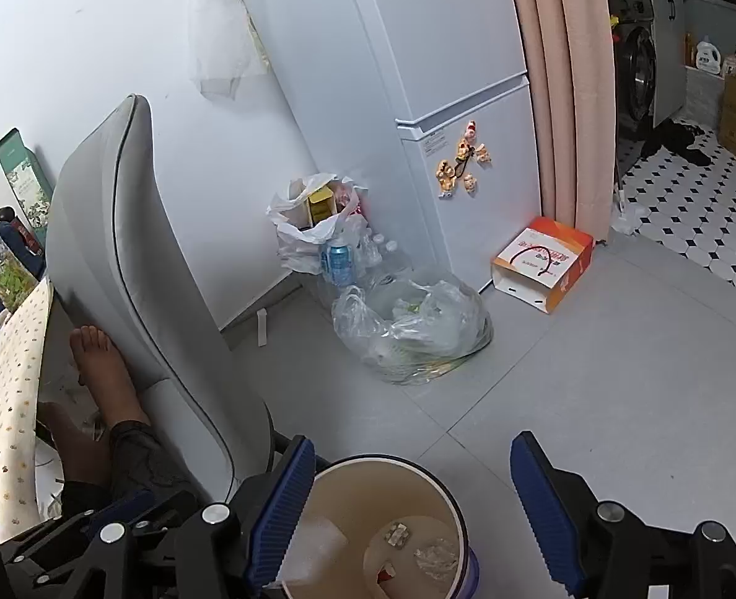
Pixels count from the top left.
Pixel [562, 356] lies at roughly 88.2 centimeters from the camera.
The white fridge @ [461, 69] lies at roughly 71.3 centimeters from the camera.
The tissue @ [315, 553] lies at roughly 45.3 centimeters from the camera.
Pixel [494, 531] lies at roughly 65.4 centimeters from the camera.
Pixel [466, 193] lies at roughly 88.6 centimeters from the camera.
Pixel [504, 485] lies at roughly 71.8 centimeters from the camera.
